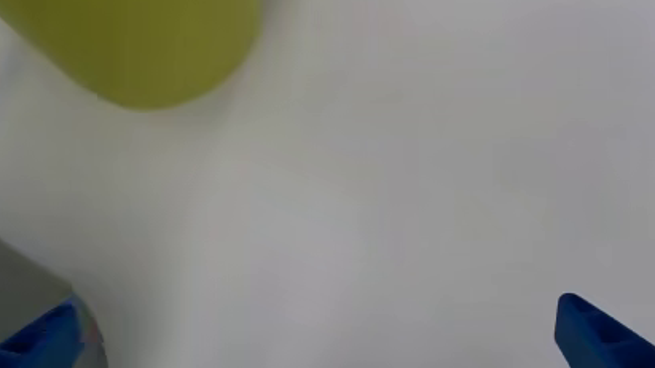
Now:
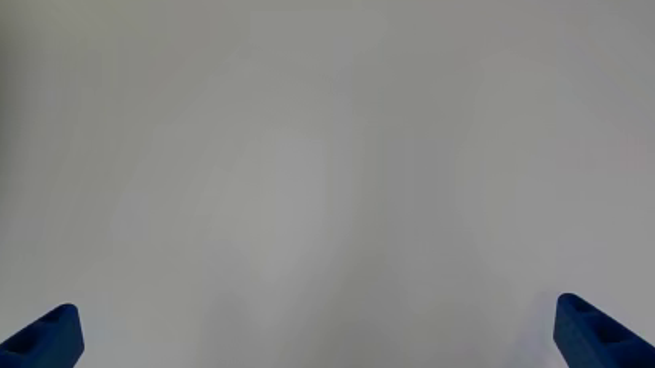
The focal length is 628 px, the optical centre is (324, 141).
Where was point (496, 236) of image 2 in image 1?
out of view
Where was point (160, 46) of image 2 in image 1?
[294, 360]
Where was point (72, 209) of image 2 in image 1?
out of view
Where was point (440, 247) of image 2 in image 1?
out of view
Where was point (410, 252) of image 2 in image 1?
out of view
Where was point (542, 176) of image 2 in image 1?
out of view
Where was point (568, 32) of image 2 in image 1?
out of view
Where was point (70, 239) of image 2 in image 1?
out of view
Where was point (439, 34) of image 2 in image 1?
out of view
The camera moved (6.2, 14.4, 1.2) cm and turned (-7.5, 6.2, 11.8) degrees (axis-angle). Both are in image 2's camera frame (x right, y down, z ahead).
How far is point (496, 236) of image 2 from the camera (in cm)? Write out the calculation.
In image 1: out of view, so can't triangulate
Depth ≈ 35.2 cm
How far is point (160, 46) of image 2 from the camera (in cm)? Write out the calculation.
In image 1: (294, 360)
Lens distortion: small
Corrected for the turn = (294, 360) rotated by (7.5, -6.2, -11.8) degrees = (264, 281)
Disparity in y = 281 - 46 = 235 px
Pixels from centre = 281 - 141 = 140 px
Depth = (focal length × move down - pixels from centre × move ahead) / disparity = (628 × 14.4 - 140 × 1.2) / 235 = (9043.2 - 168) / 235 = 8875.2 / 235 = 37.8 cm
